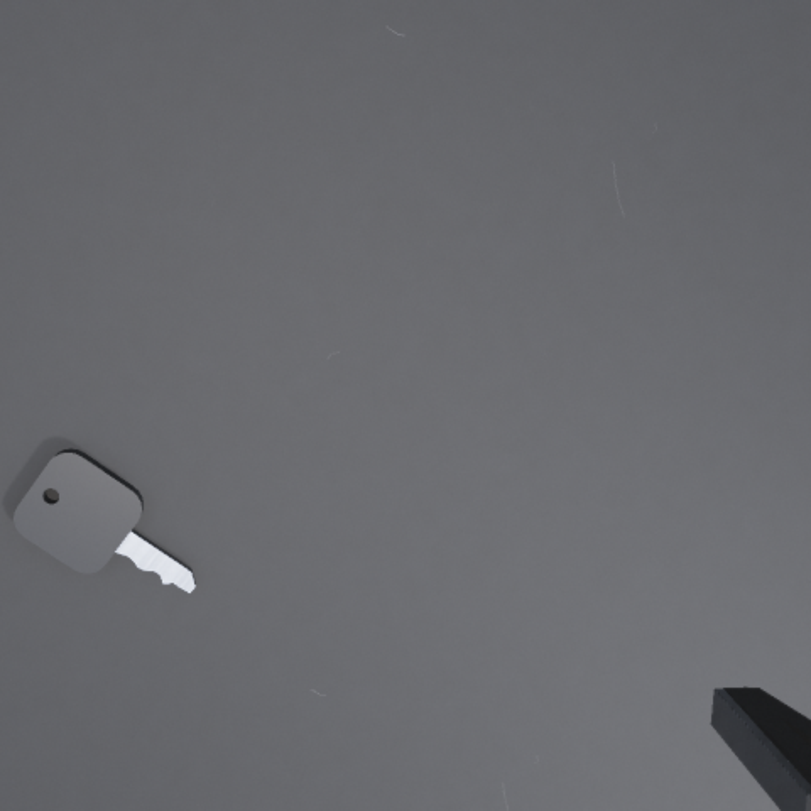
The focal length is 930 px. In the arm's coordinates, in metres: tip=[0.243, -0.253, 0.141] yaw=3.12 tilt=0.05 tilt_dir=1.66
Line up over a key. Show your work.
Key: at (92, 519)
Spot straight below the gripper: (294, 452)
Error right in the image ≈ -0.049 m
Error up in the image ≈ -0.015 m
Image right, in the arm's axes = (cos(yaw), sin(yaw)) = (cos(3.12), sin(3.12)) = (-1.000, 0.022)
Image up, in the arm's axes = (-sin(yaw), cos(yaw)) = (-0.022, -1.000)
Move = error right × image right + error up × image up = -0.049 × (-1.000, 0.022) + (-0.015) × (-0.022, -1.000) = (0.049, 0.014) m
Target = tip + move = (0.243, -0.253) + (0.049, 0.014) = (0.292, -0.239) m
Length of the move = √(0.049² + 0.014²) = 0.051 m
Lined up already (within 0.02 m)? 0.051 ≥ 0.02, so no
